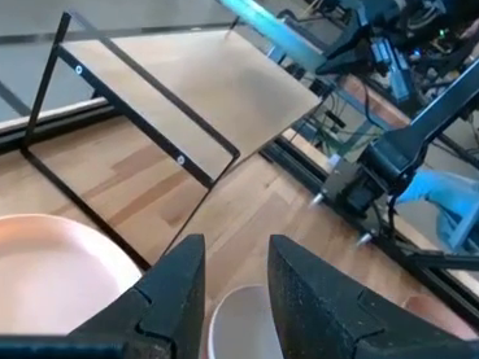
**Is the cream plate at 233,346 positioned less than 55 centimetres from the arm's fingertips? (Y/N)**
Y

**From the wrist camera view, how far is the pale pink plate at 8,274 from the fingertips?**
About 0.319 metres

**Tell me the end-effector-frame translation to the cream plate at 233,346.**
Right: 0.019 metres, down: 0.252 metres, forward: 0.251 metres

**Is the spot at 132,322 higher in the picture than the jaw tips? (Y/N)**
N

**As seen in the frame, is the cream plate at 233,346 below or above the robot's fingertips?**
Below

